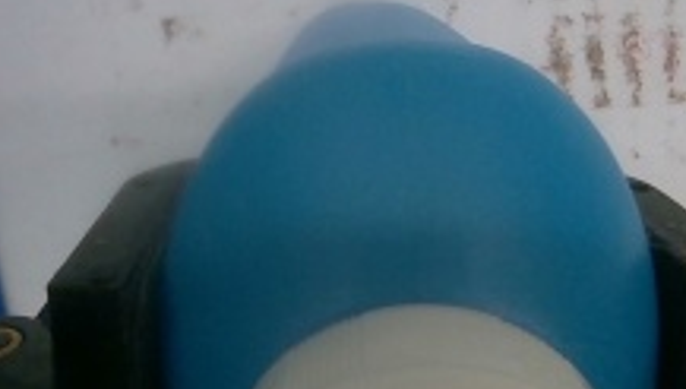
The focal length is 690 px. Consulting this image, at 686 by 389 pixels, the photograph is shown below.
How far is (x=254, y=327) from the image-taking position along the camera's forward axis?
7.3 cm

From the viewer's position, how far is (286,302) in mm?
72

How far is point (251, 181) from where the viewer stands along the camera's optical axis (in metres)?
0.08

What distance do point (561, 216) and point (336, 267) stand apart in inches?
0.99

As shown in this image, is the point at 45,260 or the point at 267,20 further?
the point at 45,260

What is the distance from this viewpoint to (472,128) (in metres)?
0.08

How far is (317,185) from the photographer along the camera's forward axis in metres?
0.07

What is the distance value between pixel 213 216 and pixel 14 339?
2.4cm

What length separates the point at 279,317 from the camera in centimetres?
7.2

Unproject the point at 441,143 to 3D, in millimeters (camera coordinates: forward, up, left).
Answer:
(75, 6, -11)

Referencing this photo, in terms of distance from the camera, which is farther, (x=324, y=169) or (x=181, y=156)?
(x=181, y=156)

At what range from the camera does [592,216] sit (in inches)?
3.08

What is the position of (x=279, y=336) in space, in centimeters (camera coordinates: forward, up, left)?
(7.1, -1.5, 0.7)

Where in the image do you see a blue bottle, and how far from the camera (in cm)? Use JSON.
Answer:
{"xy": [409, 200], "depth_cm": 7.2}

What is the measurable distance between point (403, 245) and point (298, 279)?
11 mm

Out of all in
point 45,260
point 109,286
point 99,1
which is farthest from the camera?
point 45,260

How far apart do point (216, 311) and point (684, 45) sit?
20.1cm

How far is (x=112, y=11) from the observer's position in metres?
0.22
